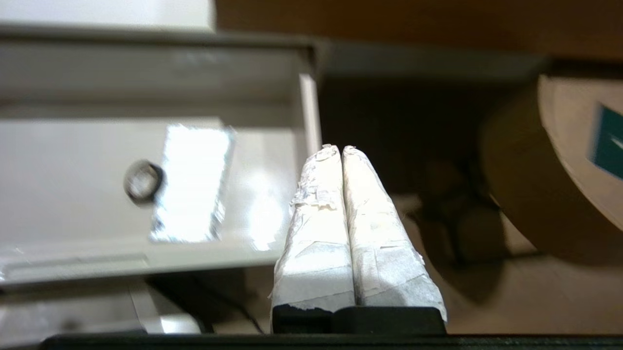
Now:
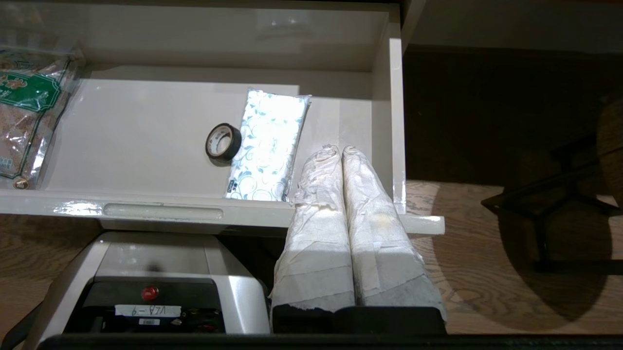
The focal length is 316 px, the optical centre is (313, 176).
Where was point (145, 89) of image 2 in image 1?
[49, 130]
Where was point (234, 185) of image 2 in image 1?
[162, 227]
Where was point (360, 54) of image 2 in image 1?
[278, 89]
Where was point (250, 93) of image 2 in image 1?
[169, 128]
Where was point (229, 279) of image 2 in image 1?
[162, 322]
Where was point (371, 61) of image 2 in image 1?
[289, 95]
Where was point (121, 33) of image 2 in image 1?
[15, 71]
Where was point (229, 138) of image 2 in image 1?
[150, 176]
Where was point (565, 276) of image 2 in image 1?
[476, 270]
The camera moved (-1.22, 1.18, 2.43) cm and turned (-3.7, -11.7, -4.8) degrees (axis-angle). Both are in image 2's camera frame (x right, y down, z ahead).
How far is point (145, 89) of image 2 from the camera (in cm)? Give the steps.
In image 1: (49, 130)
Lens distortion: small
With the camera's turn undone = (49, 130) rotated by (3.7, 11.7, 4.8) degrees = (146, 99)
Parallax in y = 99 - 89 = 10 px
Pixels from centre = 99 - 176 = -77 px
Depth = (focal length * move down - pixels from centre * move ahead) / parallax = (316 * 1.18 - (-77) * 2.43) / 10 = (372.88 - (-187.11)) / 10 = 559.99 / 10 = 56.0 cm
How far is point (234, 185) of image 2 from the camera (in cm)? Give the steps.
In image 1: (162, 227)
Lens distortion: small
With the camera's turn undone = (162, 227) rotated by (3.7, 11.7, 4.8) degrees = (233, 194)
Parallax in y = 194 - 185 = 9 px, too small to triangulate
Estimated depth: about 48.9 cm
